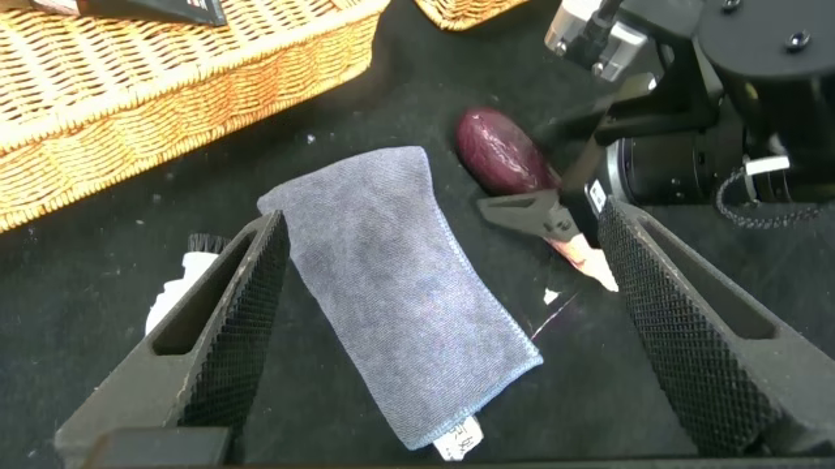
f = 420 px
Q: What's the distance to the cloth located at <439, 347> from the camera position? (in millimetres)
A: It's roughly 244mm from the lens.
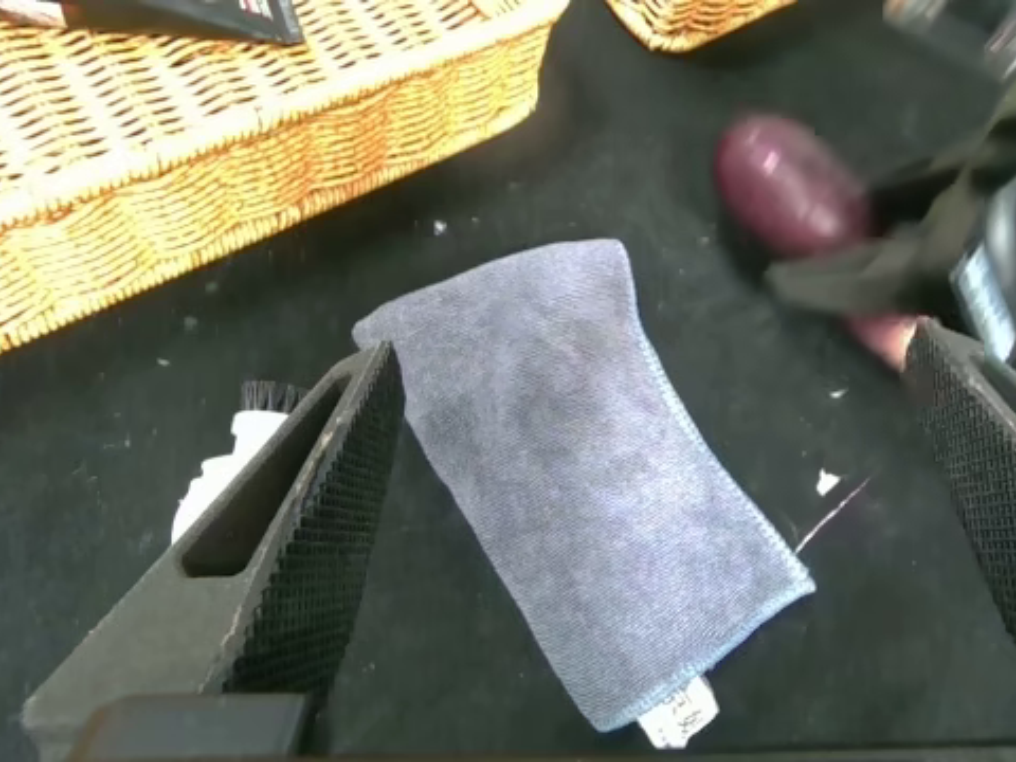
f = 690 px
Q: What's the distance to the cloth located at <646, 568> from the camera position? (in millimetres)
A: It's roughly 243mm from the lens.
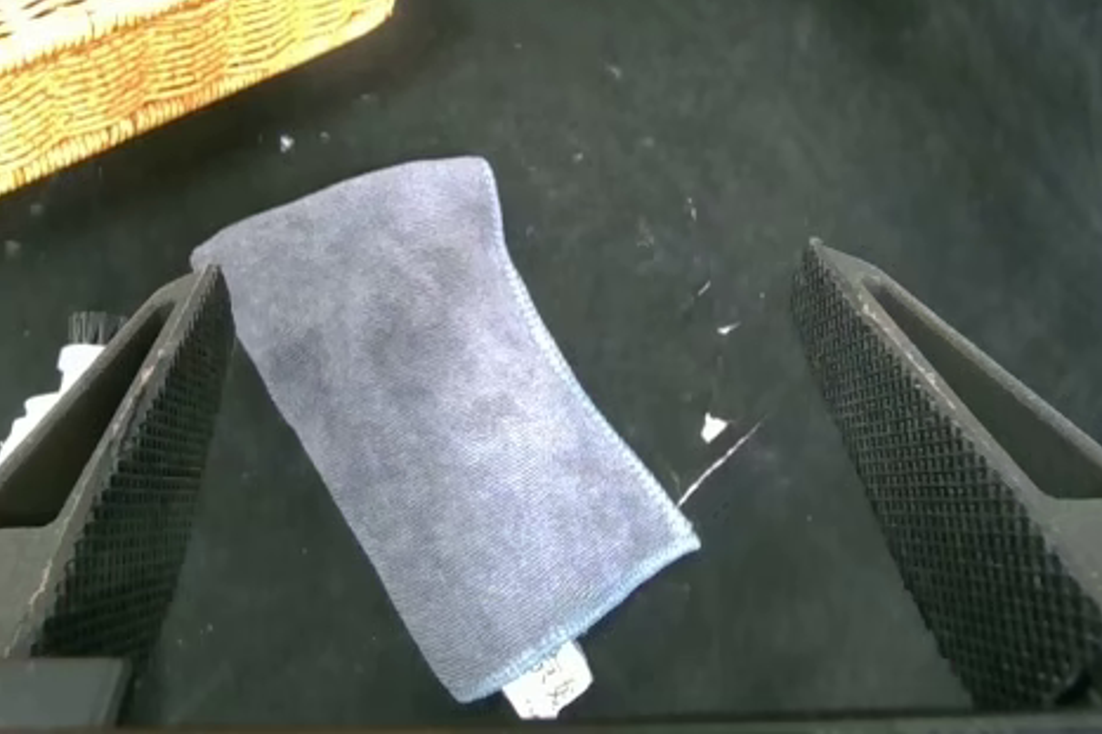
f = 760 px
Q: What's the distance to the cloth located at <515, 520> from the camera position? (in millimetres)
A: It's roughly 245mm from the lens.
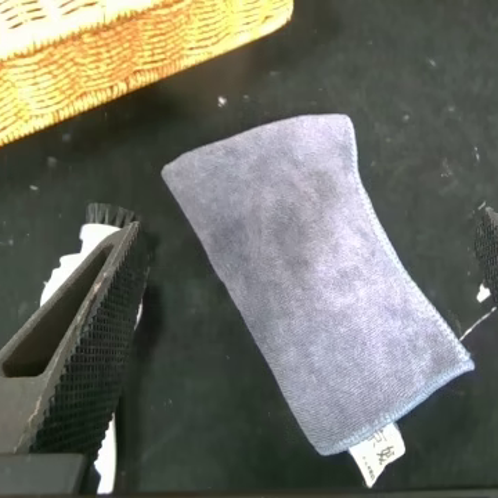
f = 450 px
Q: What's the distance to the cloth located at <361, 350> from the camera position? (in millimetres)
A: It's roughly 227mm from the lens.
